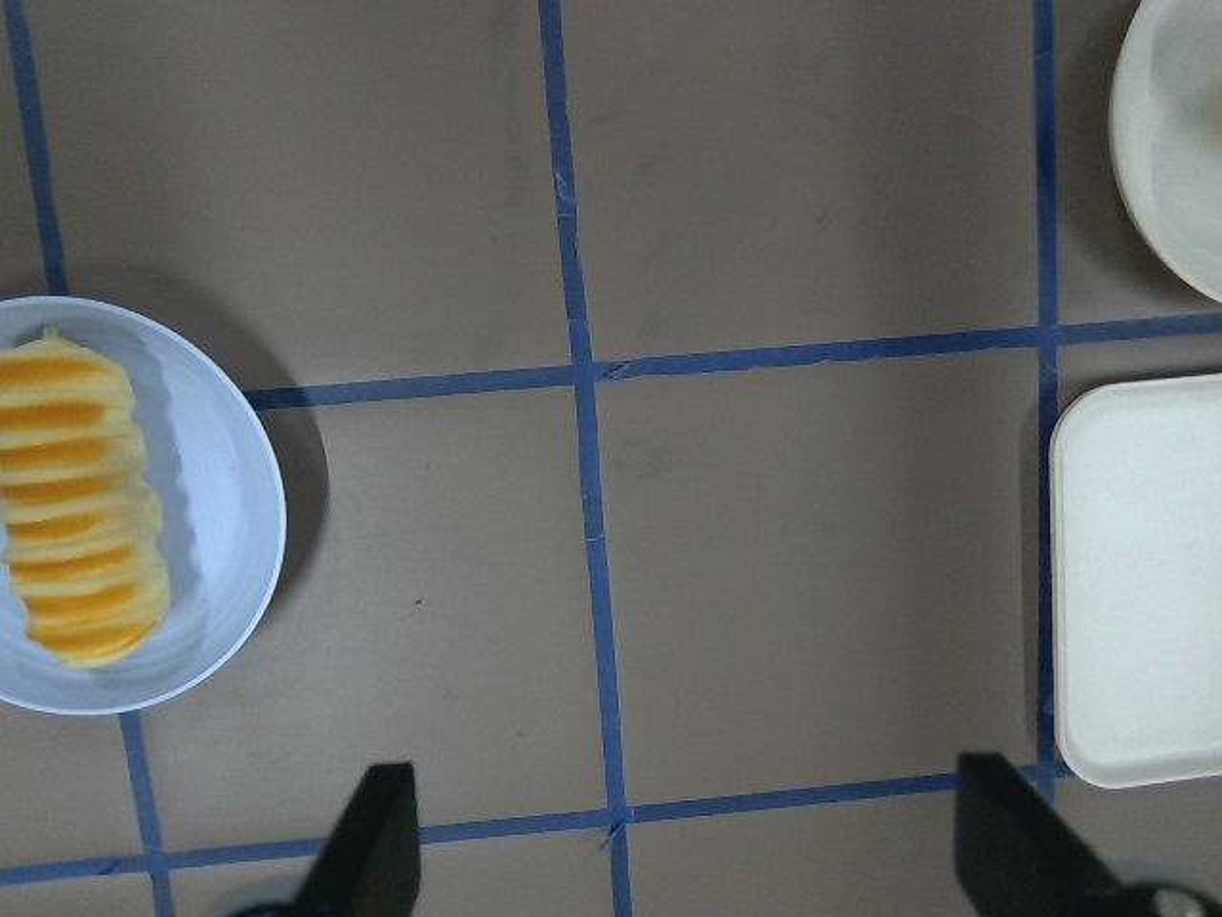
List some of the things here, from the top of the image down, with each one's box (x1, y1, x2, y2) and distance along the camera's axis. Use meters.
- white round plate: [1109, 0, 1222, 300]; 0.436 m
- white round plate: [0, 296, 286, 714]; 0.438 m
- yellow bread: [0, 331, 170, 669]; 0.394 m
- white rectangular tray: [1050, 374, 1222, 787]; 0.466 m

